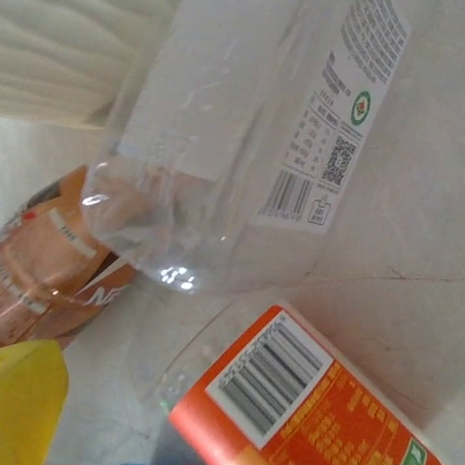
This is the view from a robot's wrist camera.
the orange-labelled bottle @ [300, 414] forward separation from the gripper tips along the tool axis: 2.4cm
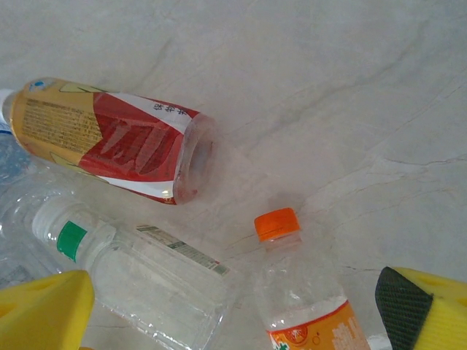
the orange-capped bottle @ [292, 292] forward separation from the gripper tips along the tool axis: 6.2cm
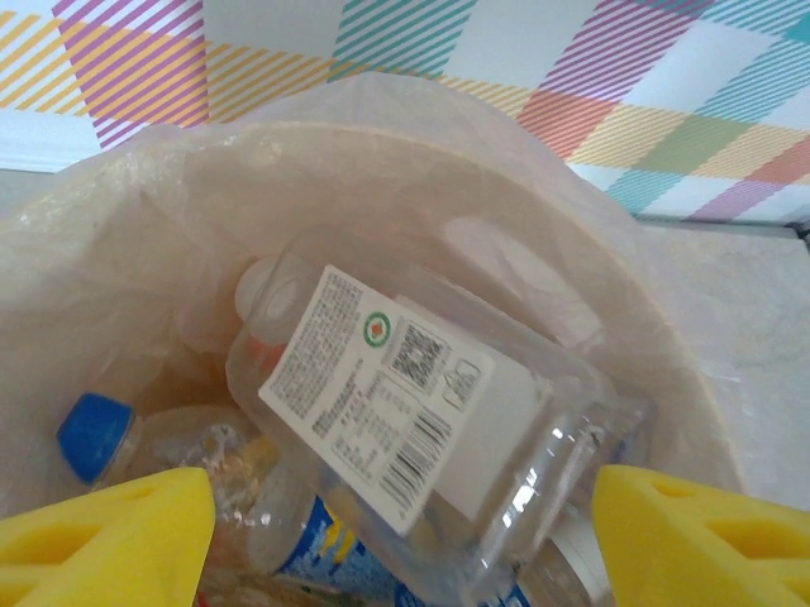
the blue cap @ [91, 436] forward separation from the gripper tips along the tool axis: 7.0cm
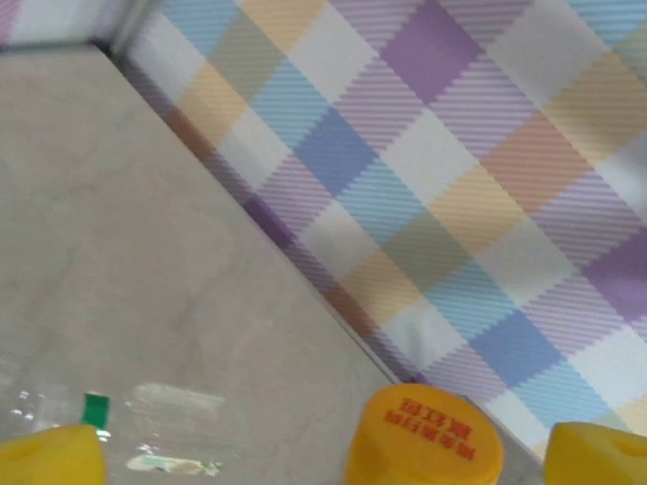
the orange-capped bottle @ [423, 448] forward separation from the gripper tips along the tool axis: 0.9cm
